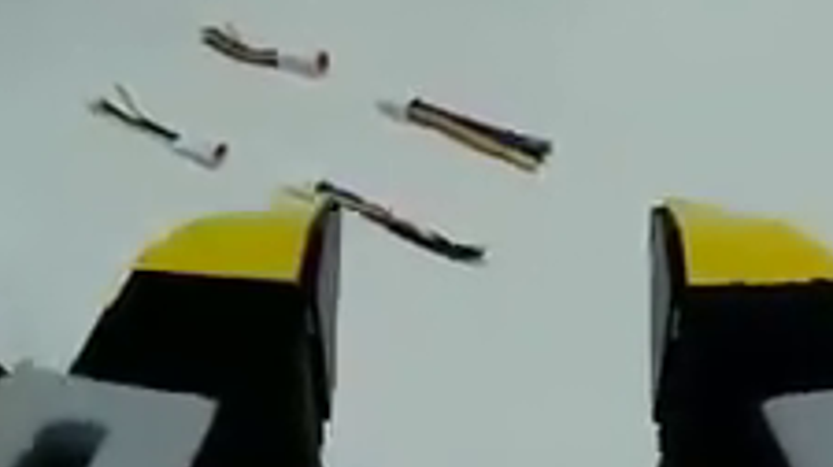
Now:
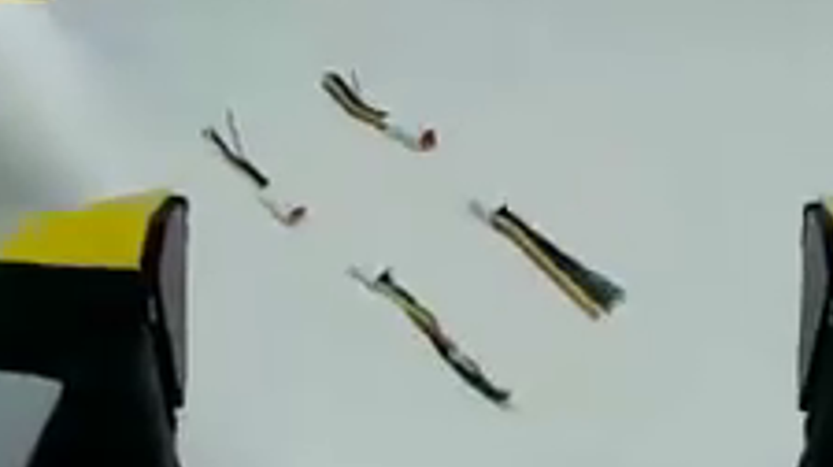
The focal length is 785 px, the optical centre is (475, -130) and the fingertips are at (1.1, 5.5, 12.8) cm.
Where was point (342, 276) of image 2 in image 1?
[278, 194]
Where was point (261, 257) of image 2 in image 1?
[194, 197]
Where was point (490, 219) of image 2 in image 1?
[404, 113]
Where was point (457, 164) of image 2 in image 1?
[353, 78]
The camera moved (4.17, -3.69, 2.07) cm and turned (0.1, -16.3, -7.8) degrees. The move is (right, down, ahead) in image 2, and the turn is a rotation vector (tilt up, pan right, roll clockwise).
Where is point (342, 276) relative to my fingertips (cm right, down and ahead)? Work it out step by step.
In image 1: (278, 194)
Lens distortion: significant, but it mostly cancels in the depth
With the camera's turn undone = (278, 194) rotated by (-0.1, 16.3, 7.8) degrees = (464, 170)
Disparity in x = 464 − 342 = 122 px
Pixels from centre = 464 − 475 = -11 px
Depth = (focal length × move right − pixels from centre × move ahead) ÷ disparity = (785 × 4.17 − (-11) × 2.07) ÷ 122 = (3273.45 − (-22.77)) ÷ 122 = 3296.22 ÷ 122 = 27.0 cm
Right of the camera ≈ -5.1 cm
Down from the camera ≈ 15.6 cm
From the fingertips = (right, down, depth) − fingertips = (-5.1, 15.6, 27.0) − (1.1, 5.5, 12.8) = (-6.2, 10.1, 14.2) cm
Would the fingertips close on that exact spot? no
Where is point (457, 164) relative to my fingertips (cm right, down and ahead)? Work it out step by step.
In image 1: (353, 78)
Lens distortion: small
With the camera's turn undone = (353, 78) rotated by (-0.1, 16.3, 7.8) degrees = (550, 75)
Disparity in x = 550 − 457 = 93 px
Pixels from centre = 550 − 475 = 75 px
Depth = (focal length × move right − pixels from centre × move ahead) ÷ disparity = (785 × 4.17 − 75 × 2.07) ÷ 93 = (3273.45 − 155.25) ÷ 93 = 3118.2 ÷ 93 = 33.5 cm
Right of the camera ≈ -0.8 cm
Down from the camera ≈ 13.2 cm
From the fingertips = (right, down, depth) − fingertips = (-0.8, 13.2, 33.5) − (1.1, 5.5, 12.8) = (-1.9, 7.7, 20.7) cm
Would the fingertips close on that exact spot? no
